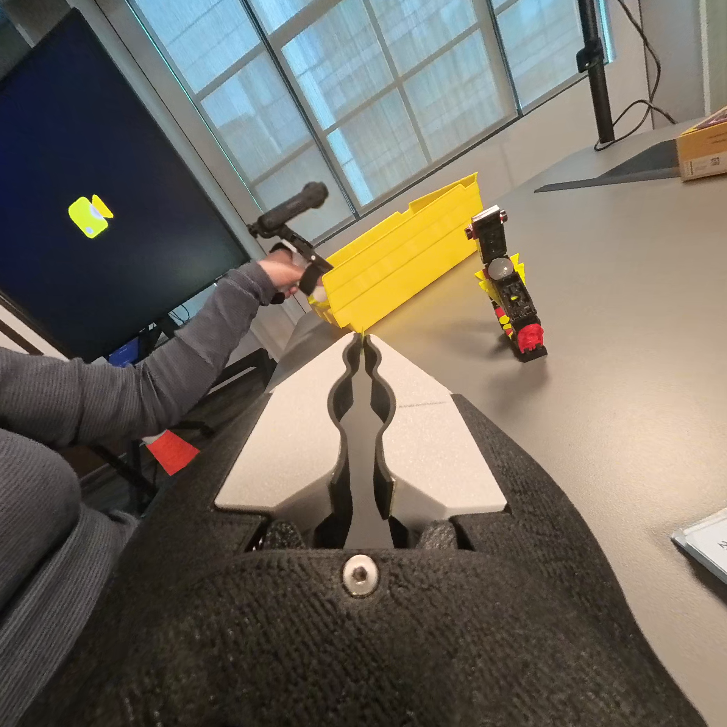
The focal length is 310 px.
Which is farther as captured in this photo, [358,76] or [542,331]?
[358,76]

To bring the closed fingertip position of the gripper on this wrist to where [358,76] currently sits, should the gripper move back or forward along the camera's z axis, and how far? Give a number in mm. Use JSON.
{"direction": "forward", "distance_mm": 2229}

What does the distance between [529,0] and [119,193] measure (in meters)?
3.12

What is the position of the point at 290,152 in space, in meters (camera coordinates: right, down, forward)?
(-0.613, -1.778, 2.565)

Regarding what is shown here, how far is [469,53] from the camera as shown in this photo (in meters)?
2.35

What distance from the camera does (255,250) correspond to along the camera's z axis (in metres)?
2.69

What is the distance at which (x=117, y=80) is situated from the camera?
115.2 centimetres

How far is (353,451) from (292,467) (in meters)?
0.18

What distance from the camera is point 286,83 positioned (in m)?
2.38

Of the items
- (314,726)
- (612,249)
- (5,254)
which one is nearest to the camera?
(314,726)

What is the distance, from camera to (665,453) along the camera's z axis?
134mm

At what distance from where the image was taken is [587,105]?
8.015 ft

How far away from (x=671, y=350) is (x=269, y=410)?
0.714ft

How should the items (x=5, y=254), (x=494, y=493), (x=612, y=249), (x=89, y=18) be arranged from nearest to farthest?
1. (x=494, y=493)
2. (x=612, y=249)
3. (x=5, y=254)
4. (x=89, y=18)

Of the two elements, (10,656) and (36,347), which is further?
(36,347)

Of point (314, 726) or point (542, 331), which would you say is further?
point (542, 331)

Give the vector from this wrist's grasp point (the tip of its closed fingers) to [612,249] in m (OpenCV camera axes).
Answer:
(0.234, -0.094, 0.134)

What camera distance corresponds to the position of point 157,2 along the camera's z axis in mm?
2151

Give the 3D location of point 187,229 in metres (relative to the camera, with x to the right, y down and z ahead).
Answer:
(-0.793, -0.605, 1.375)

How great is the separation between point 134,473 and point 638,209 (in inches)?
75.45

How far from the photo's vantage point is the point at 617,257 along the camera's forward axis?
10.72 inches

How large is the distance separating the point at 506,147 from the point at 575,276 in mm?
3009

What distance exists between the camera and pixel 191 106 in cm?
237.1

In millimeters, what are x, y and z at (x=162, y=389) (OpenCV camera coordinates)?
(-294, 39, 447)

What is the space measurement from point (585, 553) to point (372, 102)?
3.21 m

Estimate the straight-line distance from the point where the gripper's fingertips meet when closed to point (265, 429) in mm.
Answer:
81

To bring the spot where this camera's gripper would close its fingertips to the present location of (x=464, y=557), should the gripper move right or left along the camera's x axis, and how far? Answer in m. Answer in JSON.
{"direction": "right", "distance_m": 0.018}
